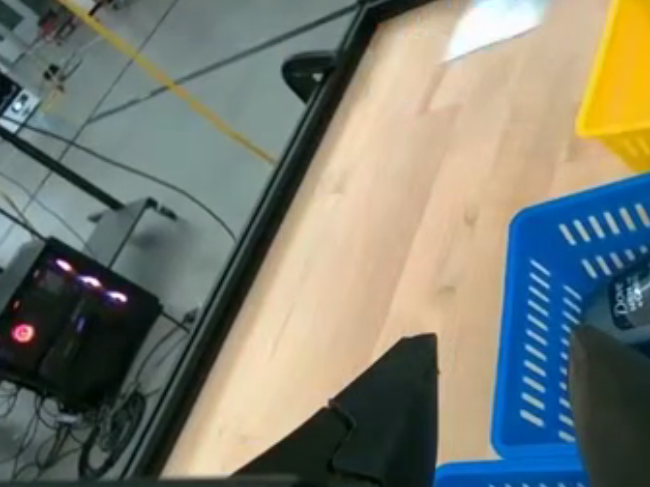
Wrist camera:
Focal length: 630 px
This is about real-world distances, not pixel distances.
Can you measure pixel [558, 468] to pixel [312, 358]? 22.9 cm
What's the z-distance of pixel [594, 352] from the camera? 8.7 cm
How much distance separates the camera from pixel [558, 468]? 19.6 cm
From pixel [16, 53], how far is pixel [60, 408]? 394.3 cm
